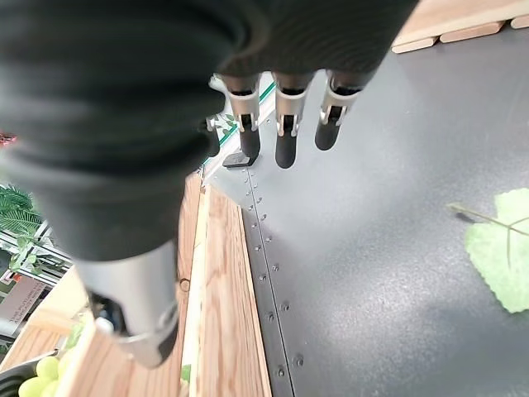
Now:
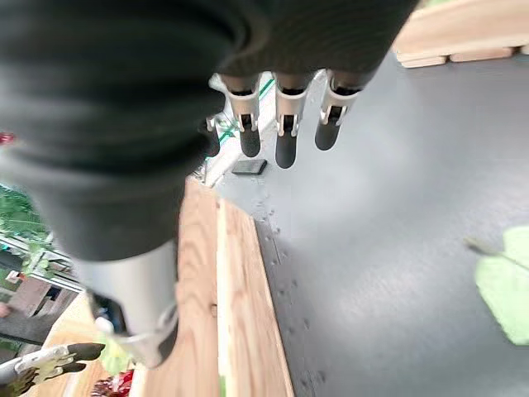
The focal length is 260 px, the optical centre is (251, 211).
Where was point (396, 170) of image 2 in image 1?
[383, 149]
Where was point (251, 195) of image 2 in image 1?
[240, 185]
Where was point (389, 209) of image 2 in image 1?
[375, 187]
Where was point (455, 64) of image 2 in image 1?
[446, 45]
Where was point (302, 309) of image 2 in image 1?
[283, 291]
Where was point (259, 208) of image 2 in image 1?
[247, 197]
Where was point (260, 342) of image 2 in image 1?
[236, 322]
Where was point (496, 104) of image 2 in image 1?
[485, 78]
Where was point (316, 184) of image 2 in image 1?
[304, 169]
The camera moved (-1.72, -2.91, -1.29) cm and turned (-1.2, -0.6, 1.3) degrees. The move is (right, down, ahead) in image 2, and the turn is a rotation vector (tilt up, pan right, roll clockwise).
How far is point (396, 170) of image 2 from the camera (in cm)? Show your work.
Same point in image 1: (383, 149)
Lens distortion: small
Corrected for the turn = (383, 149) rotated by (1.2, 0.6, -1.3) degrees = (386, 140)
Parallax in y = 140 − 170 = -30 px
Pixels from centre = 140 − 211 = -71 px
Depth = (focal length × move down − pixels from centre × move ahead) ÷ parallax = (260 × (-2.91) − (-71) × (-1.29)) ÷ (-30) = (-756.6 − 91.59) ÷ (-30) = -848.19 ÷ (-30) = 28.3 cm
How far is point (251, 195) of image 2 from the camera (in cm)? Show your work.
Same point in image 1: (240, 185)
Lens distortion: small
Corrected for the turn = (240, 185) rotated by (1.2, 0.6, -1.3) degrees = (242, 180)
Parallax in y = 180 − 195 = -15 px
Pixels from centre = 180 − 211 = -31 px
Depth = (focal length × move down − pixels from centre × move ahead) ÷ parallax = (260 × (-2.91) − (-31) × (-1.29)) ÷ (-15) = (-756.6 − 39.99) ÷ (-15) = -796.59 ÷ (-15) = 53.1 cm
